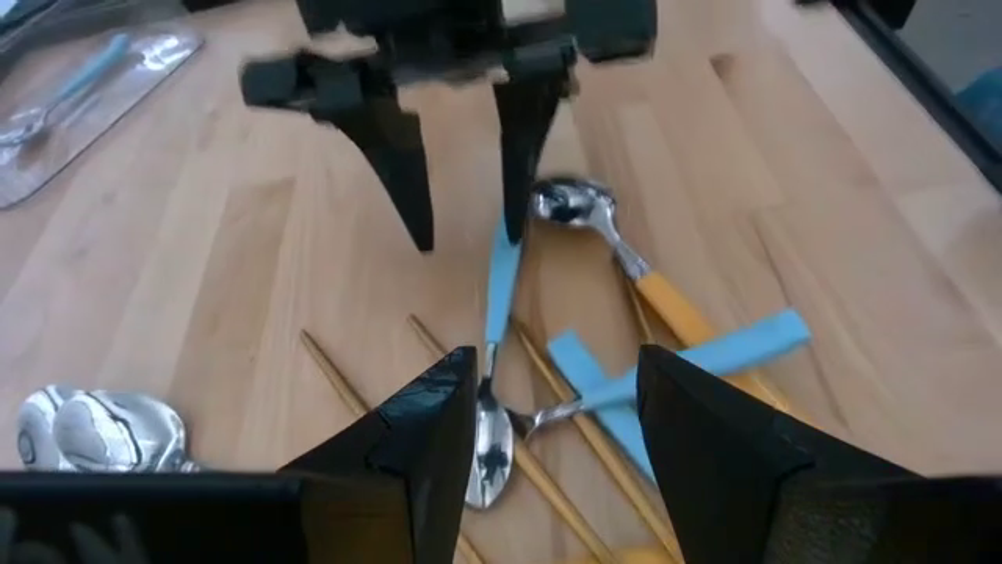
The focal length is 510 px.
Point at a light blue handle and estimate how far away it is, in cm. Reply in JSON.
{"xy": [102, 61], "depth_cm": 46.5}
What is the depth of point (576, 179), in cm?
28.7
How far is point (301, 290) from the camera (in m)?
0.281
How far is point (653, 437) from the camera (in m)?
0.094
